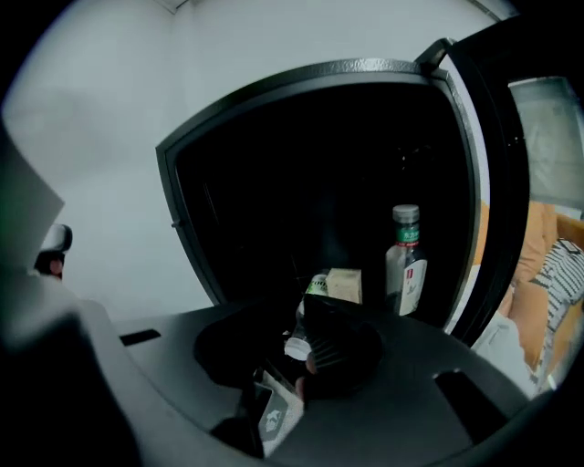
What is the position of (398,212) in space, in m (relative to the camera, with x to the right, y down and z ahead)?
(0.153, -0.024, 0.169)

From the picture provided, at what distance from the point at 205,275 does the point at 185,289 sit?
411 mm

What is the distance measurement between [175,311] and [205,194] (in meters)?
0.47

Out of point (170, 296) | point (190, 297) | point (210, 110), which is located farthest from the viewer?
point (190, 297)

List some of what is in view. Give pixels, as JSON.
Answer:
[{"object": "green-labelled bottle", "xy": [318, 285]}, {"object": "clear bottle", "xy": [406, 265]}]

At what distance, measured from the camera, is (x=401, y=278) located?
0.18 m

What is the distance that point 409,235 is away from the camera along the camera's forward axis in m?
0.16

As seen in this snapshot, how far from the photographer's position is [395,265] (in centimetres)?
19.0

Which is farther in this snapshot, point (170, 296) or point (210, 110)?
point (170, 296)

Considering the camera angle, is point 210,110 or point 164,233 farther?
point 164,233

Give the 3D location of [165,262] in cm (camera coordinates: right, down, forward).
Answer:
(-43.1, 11.4, 36.7)

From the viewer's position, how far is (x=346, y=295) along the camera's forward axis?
0.676 ft

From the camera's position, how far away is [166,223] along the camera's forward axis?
399 millimetres

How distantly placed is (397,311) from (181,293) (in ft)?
2.05

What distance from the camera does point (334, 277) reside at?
216 mm

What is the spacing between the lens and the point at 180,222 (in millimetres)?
140

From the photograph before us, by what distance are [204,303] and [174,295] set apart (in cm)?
13.9

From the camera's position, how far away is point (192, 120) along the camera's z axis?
10.7 centimetres
